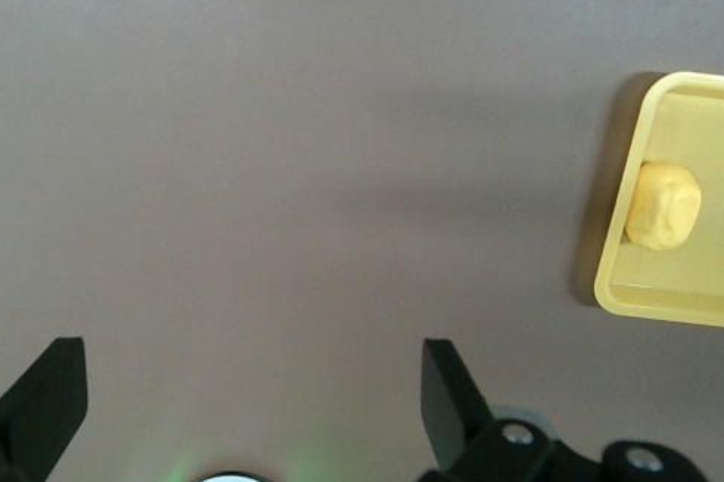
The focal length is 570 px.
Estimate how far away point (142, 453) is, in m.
0.706
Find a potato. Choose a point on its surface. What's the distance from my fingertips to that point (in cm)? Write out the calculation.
Where the fingertips would meet: pixel (254, 377), depth ≈ 16.4 cm
Potato: pixel (665, 207), depth ≈ 57.3 cm
Ahead = object depth - fingertip depth = 57.3 - 16.4 = 40.9 cm
Right of the fingertips ≈ 38.9 cm
Down from the fingertips ≈ -1.6 cm
Total distance = sqrt(ahead^2 + right^2 + down^2) = sqrt(40.9^2 + 38.9^2 + (-1.6)^2) = 56.5 cm
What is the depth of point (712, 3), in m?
0.557
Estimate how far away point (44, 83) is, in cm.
59.8
